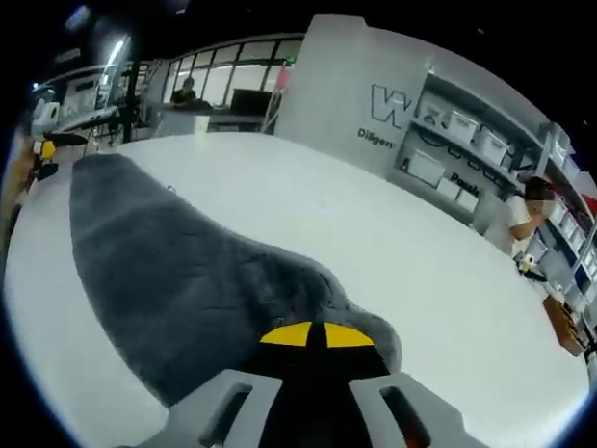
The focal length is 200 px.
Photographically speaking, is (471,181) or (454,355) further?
(471,181)

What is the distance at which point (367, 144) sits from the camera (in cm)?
236.1

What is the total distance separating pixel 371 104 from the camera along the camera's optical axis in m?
2.149

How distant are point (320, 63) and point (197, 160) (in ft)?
8.827

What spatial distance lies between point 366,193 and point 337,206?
0.665 feet

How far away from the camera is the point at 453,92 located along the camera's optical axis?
1.347 meters

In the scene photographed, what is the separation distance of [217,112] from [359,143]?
6.199 ft

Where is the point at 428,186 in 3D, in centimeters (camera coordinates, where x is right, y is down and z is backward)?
(129.1, -38.7, -171.1)

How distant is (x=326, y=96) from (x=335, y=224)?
2.627 metres

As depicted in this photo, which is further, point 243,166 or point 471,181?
point 471,181

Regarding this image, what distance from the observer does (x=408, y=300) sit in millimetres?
227

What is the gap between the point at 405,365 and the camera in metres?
0.141

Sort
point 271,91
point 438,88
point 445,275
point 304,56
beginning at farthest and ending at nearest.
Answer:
1. point 271,91
2. point 304,56
3. point 438,88
4. point 445,275

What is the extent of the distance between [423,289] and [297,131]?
282.5 cm

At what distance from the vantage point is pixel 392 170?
1806 millimetres

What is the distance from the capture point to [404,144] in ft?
6.941

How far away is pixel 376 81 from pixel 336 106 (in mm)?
657

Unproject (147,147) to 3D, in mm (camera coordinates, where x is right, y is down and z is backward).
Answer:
(-486, -246, -489)

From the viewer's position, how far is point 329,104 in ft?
7.761

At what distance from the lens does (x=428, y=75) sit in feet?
4.184

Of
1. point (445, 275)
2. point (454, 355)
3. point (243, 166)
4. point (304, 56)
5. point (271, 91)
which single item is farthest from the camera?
point (271, 91)

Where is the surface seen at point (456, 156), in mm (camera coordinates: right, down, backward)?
(1889, -839, -1813)

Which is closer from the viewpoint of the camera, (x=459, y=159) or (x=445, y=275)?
(x=445, y=275)
